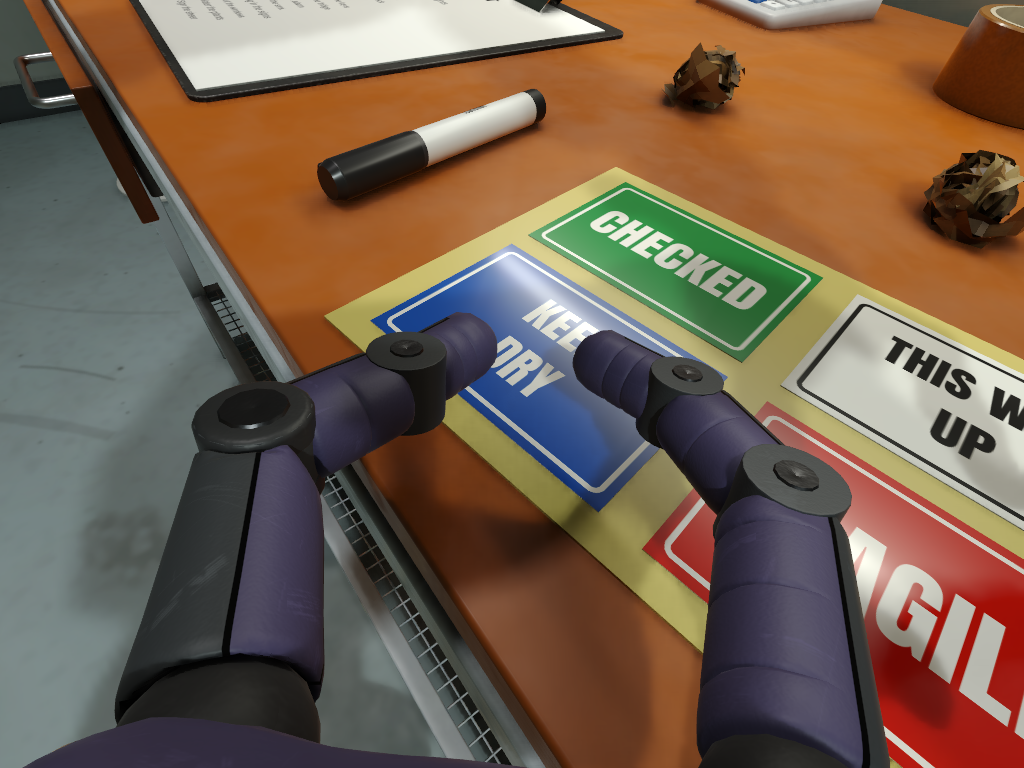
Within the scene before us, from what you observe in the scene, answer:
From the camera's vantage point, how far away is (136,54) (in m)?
0.327

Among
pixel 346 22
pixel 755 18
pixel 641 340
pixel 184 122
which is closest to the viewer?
pixel 641 340

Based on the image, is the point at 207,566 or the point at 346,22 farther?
the point at 346,22

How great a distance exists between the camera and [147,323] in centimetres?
136.6

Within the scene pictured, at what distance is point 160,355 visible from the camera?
4.254ft

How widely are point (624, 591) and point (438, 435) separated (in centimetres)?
6.5

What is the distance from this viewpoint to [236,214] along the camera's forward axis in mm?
219

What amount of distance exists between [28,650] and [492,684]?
114.1 centimetres

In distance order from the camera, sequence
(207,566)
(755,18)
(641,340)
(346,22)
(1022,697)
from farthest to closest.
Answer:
(755,18)
(346,22)
(641,340)
(1022,697)
(207,566)

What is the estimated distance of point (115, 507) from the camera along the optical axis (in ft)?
3.379

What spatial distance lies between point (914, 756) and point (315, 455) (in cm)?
13.3

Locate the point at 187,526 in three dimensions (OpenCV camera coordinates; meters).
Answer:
(-0.043, 0.019, 0.068)

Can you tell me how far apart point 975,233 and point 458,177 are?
238 millimetres

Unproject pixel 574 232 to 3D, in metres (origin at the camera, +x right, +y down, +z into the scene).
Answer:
(0.027, -0.065, 0.222)

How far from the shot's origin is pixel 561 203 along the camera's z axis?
238mm

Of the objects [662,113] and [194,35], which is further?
[194,35]

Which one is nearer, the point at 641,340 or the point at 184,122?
the point at 641,340

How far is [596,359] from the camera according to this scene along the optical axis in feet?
0.412

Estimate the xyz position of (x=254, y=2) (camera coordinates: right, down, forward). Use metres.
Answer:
(-0.197, -0.292, 0.397)

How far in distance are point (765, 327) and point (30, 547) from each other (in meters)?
1.302

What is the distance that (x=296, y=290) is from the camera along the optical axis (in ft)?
0.622

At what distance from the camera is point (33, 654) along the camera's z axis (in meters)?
0.856

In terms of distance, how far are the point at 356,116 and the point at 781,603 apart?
0.308 metres
